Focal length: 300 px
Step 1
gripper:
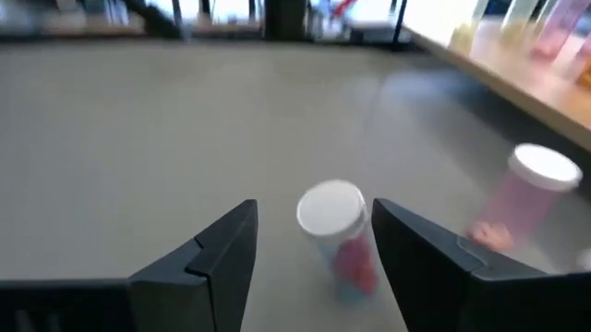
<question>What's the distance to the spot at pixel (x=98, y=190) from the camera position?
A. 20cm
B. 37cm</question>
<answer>A</answer>
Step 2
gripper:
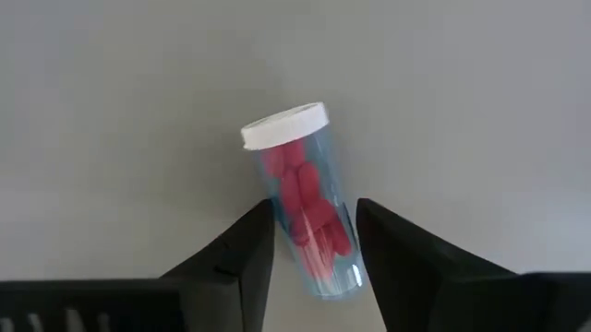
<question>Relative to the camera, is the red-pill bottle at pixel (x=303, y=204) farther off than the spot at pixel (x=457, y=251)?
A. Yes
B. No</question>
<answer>A</answer>
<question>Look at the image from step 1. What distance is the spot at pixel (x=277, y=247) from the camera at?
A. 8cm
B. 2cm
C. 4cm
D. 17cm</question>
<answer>D</answer>
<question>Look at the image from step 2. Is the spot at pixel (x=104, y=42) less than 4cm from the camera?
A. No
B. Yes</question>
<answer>A</answer>
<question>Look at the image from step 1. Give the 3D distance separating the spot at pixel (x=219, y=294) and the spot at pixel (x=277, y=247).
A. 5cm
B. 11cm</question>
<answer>B</answer>
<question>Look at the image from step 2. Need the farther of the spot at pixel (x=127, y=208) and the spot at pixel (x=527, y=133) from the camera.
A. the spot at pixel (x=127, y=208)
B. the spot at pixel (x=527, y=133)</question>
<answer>B</answer>
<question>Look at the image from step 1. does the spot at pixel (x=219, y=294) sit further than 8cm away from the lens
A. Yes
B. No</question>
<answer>B</answer>
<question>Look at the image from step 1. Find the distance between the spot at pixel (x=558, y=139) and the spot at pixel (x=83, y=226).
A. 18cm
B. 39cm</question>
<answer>B</answer>
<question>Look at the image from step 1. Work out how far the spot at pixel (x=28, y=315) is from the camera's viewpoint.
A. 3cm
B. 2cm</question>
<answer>A</answer>
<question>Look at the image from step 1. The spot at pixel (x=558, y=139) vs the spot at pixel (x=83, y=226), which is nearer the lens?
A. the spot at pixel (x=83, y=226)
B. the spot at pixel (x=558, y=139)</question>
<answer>A</answer>
